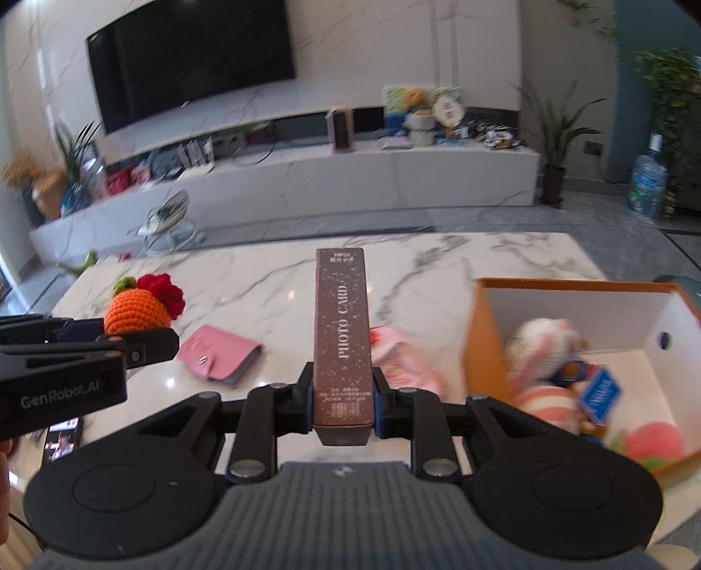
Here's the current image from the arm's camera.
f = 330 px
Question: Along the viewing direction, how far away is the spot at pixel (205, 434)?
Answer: 6.9 cm

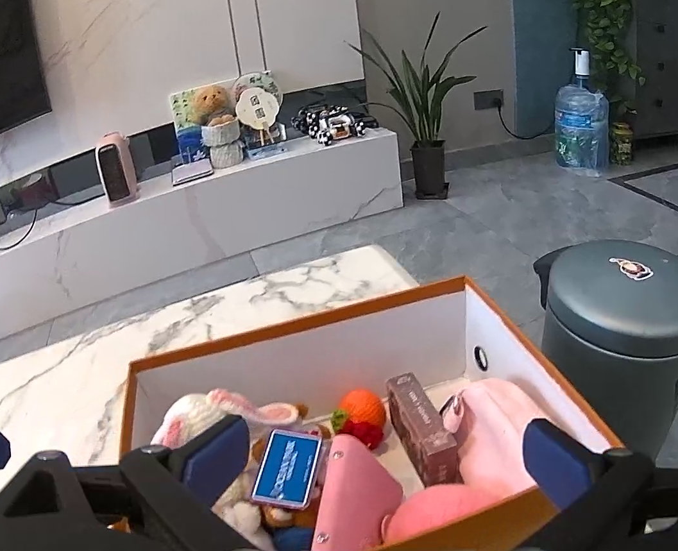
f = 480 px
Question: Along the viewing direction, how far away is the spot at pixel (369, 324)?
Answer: 39.1 cm

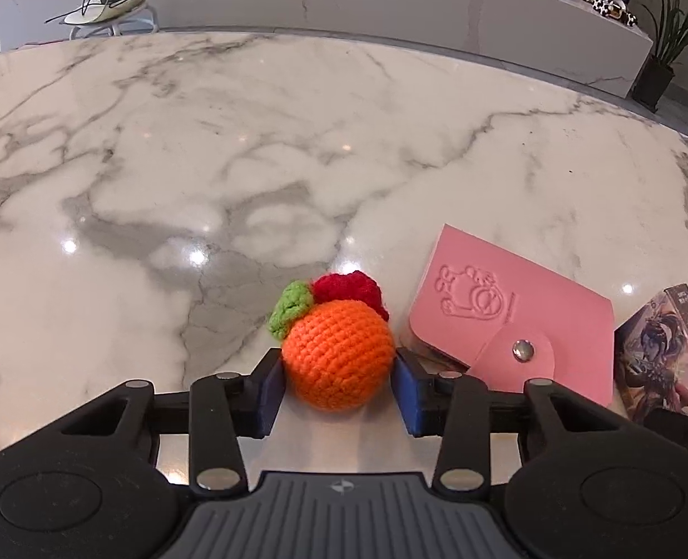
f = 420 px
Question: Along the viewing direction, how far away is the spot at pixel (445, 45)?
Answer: 121.6 cm

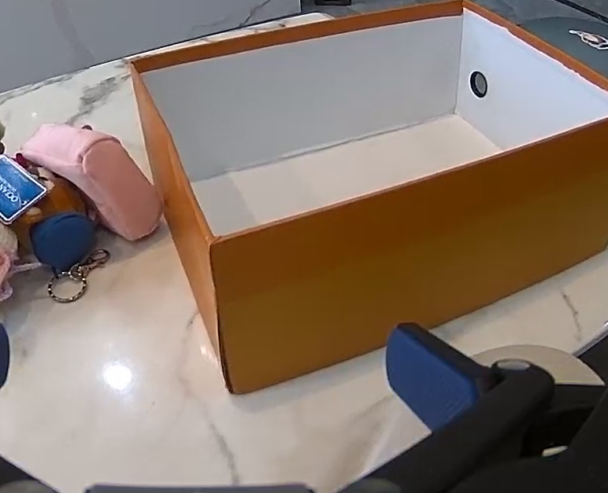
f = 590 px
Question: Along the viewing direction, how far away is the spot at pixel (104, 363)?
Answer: 33.9 cm

